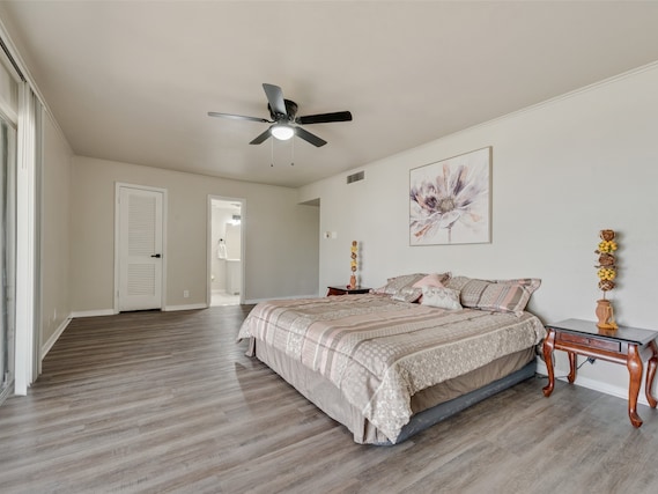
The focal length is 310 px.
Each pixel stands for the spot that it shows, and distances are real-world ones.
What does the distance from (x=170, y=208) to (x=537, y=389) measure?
5790 millimetres

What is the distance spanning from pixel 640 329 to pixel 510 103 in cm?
220

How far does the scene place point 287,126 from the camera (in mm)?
2850

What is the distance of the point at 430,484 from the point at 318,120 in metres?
2.71

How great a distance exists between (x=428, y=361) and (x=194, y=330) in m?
3.40

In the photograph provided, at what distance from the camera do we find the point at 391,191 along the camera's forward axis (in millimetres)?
4669

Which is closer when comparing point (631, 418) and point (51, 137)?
point (631, 418)

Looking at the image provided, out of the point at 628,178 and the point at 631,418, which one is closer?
the point at 631,418

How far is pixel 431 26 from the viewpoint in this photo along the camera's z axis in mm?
2056

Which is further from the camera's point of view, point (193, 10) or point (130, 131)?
point (130, 131)

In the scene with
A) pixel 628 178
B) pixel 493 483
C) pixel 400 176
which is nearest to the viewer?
pixel 493 483

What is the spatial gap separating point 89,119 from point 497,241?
4744 mm

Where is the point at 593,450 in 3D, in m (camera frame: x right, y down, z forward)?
(1.54, 1.19, 1.90)

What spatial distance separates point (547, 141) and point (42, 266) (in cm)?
483

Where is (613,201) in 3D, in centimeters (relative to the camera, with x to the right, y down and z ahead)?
(235, -38, 270)

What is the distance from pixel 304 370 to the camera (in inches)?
94.5

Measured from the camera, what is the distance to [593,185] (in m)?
2.81

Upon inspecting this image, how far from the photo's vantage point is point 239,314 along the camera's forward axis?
5.36m

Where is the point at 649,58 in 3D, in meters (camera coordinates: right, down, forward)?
(2.40, -1.42, 2.46)

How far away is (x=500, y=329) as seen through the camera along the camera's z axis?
2575 millimetres

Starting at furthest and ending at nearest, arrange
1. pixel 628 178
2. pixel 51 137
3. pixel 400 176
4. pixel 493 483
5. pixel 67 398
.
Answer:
pixel 400 176 > pixel 51 137 > pixel 628 178 > pixel 67 398 > pixel 493 483

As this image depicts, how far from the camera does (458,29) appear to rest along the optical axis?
2.09m

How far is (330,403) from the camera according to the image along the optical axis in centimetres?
213
